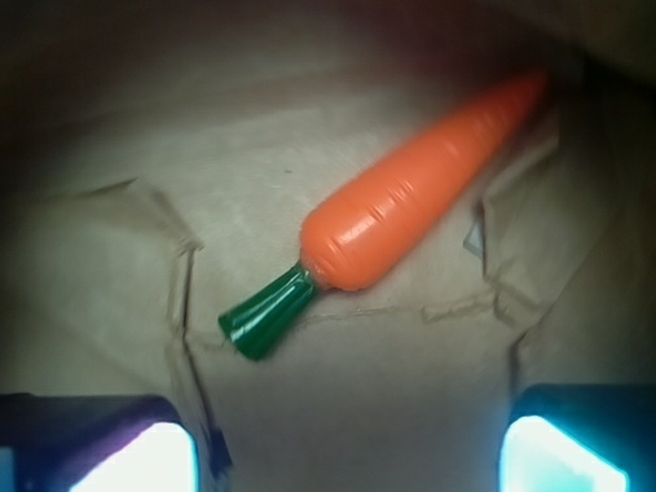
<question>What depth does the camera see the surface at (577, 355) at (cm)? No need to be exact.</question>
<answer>14</answer>
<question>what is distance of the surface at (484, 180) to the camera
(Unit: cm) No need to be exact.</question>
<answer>14</answer>
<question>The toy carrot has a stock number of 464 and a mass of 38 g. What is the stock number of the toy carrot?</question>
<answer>464</answer>
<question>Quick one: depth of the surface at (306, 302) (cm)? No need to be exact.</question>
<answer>13</answer>
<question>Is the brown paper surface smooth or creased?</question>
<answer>Creased</answer>
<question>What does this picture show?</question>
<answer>A shiny orange toy carrot with a green top lies on creased brown paper, with two brightly lit gripper fingers at the bottom edge.</answer>
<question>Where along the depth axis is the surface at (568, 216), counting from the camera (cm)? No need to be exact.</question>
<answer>14</answer>
